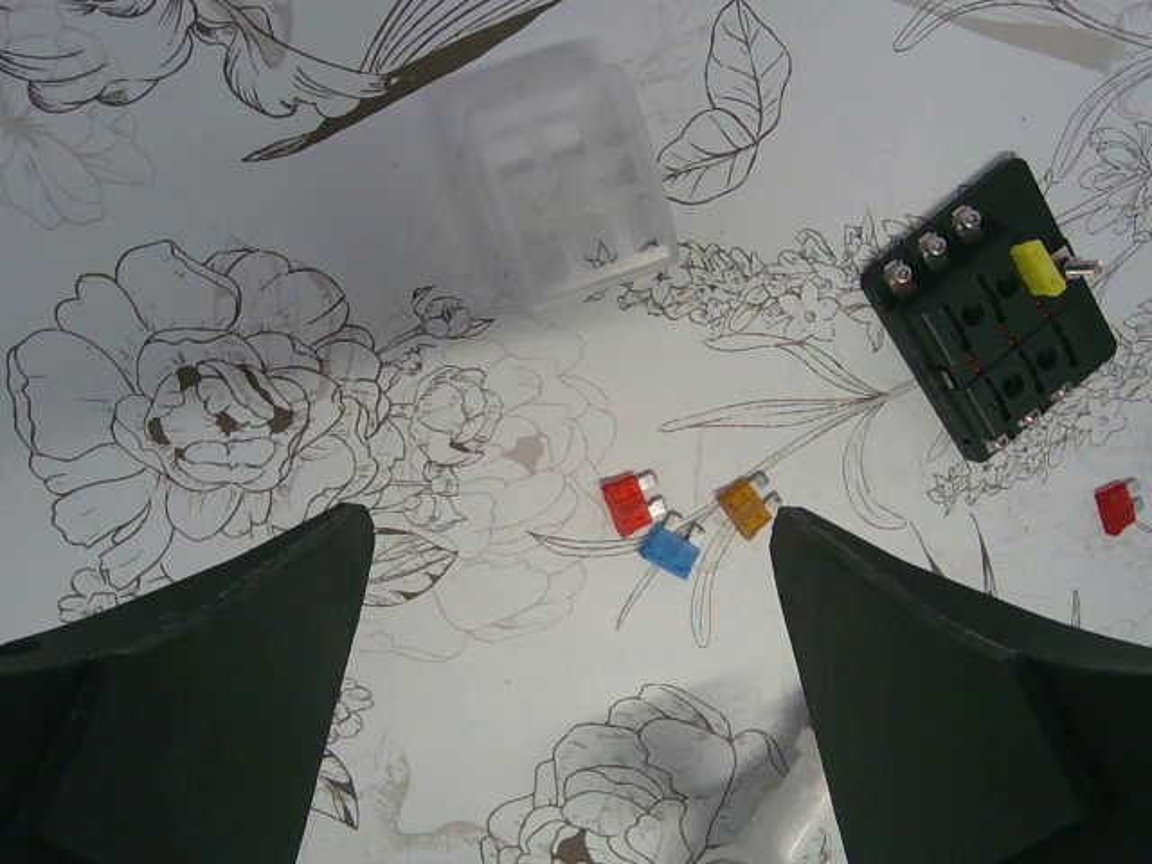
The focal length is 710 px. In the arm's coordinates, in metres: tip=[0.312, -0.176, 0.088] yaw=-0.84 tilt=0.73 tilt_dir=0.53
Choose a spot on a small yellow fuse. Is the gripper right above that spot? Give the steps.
Small yellow fuse: pixel (742, 503)
Going straight down, the gripper lands at: (512, 448)
Offset right in the picture ~ 0.080 m
Offset up in the picture ~ -0.022 m
Picture right, in the arm's axes = (cos(yaw), sin(yaw)) = (cos(-0.84), sin(-0.84)) = (0.667, -0.745)
Picture up, in the arm's axes = (-sin(yaw), cos(yaw)) = (0.745, 0.667)
Move = offset right * picture right + offset up * picture up = 0.080 * (0.667, -0.745) + (-0.022) * (0.745, 0.667) = (0.037, -0.074) m
New position = tip + move = (0.312, -0.176) + (0.037, -0.074) = (0.349, -0.250) m
Length of the move = sqrt(0.037**2 + (-0.074)**2) = 0.083 m
Lined up (within 0.02 m)? 0.083 >= 0.02, so no
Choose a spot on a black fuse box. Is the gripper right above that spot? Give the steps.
Black fuse box: pixel (981, 297)
Going straight down, the gripper lands at: (512, 448)
Offset right in the picture ~ 0.152 m
Offset up in the picture ~ 0.049 m
Picture right, in the arm's axes = (cos(yaw), sin(yaw)) = (cos(-0.84), sin(-0.84)) = (0.667, -0.745)
Picture up, in the arm's axes = (-sin(yaw), cos(yaw)) = (0.745, 0.667)
Move = offset right * picture right + offset up * picture up = 0.152 * (0.667, -0.745) + 0.049 * (0.745, 0.667) = (0.138, -0.081) m
New position = tip + move = (0.312, -0.176) + (0.138, -0.081) = (0.450, -0.257) m
Length of the move = sqrt(0.138**2 + (-0.081)**2) = 0.160 m
Lined up (within 0.02 m)? 0.160 >= 0.02, so no
